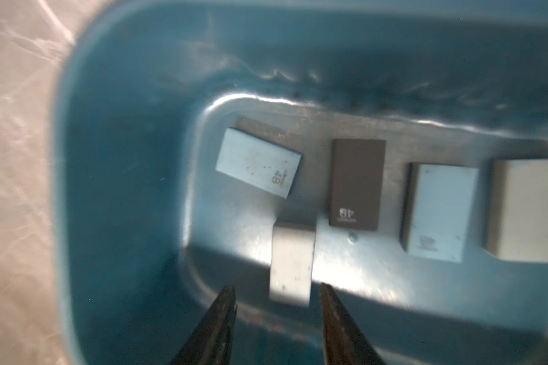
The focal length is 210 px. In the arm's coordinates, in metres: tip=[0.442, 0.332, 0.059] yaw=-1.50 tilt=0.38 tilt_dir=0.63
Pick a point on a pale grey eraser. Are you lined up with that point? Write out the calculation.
Pale grey eraser: pixel (291, 264)
Going straight down, the gripper lands at: (288, 266)
Gap right in the image ≈ 0.001 m
Gap up in the image ≈ 0.002 m
Image right, in the arm's axes = (cos(yaw), sin(yaw)) = (cos(-1.50), sin(-1.50)) = (0.071, -0.997)
Image up, in the arm's axes = (-sin(yaw), cos(yaw)) = (0.997, 0.071)
Move = gap right × image right + gap up × image up = 0.001 × (0.071, -0.997) + 0.002 × (0.997, 0.071) = (0.002, -0.001) m
Goal = tip + move = (0.442, 0.332) + (0.002, -0.001) = (0.444, 0.331) m
Distance to move = √(0.002² + (-0.001)²) = 0.002 m
Lined up (within 0.02 m)? 0.002 < 0.02, so yes
